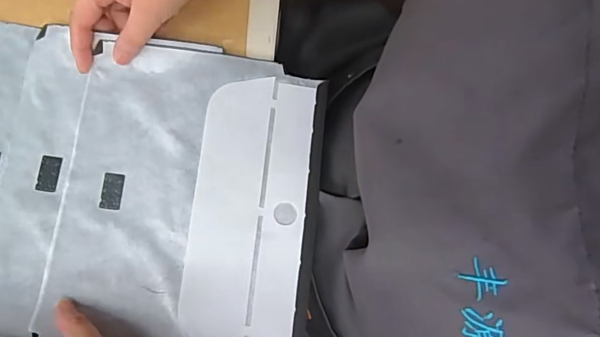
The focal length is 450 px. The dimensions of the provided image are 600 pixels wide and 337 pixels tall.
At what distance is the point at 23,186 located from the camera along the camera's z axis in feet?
1.100

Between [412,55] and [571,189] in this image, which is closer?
[571,189]

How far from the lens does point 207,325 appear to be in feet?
1.072

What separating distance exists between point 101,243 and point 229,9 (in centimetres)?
22.7

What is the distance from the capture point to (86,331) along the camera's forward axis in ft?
0.932

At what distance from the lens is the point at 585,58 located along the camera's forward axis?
0.205 meters

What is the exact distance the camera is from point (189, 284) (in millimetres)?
334

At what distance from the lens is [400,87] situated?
0.868 ft

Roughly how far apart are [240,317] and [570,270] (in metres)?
0.220

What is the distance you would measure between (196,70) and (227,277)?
171 mm

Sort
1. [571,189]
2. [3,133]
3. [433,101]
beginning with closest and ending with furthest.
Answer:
[571,189] → [433,101] → [3,133]

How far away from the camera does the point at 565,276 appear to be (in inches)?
7.51

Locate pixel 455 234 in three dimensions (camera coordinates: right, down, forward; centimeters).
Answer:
(7.1, 3.1, 21.5)

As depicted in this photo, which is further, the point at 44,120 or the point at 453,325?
the point at 44,120

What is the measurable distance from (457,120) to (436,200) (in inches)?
1.72

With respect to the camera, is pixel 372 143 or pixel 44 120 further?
pixel 44 120

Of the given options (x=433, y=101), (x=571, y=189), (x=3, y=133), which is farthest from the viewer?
(x=3, y=133)

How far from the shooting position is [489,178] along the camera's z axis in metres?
0.219

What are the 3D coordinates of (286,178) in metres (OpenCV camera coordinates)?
(-0.012, 0.009, 0.363)

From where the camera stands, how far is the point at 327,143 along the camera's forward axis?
39.9cm

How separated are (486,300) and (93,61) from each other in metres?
0.333

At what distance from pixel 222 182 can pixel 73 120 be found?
0.135 meters

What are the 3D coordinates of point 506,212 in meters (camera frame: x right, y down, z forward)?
(0.090, 0.020, 0.210)
